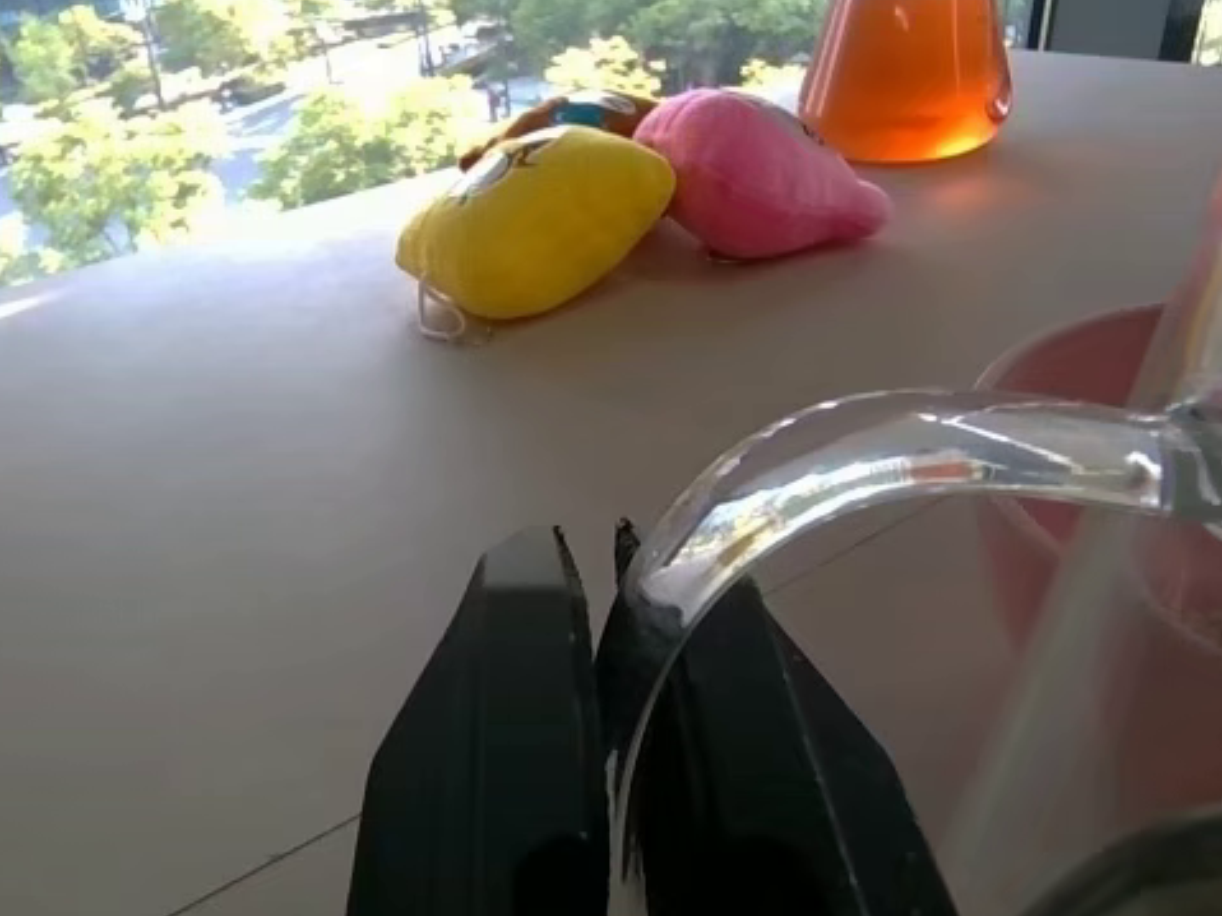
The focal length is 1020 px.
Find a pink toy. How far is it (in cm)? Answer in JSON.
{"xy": [761, 190], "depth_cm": 40.3}
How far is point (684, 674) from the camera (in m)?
0.072
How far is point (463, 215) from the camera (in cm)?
39.8
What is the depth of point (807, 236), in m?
0.421
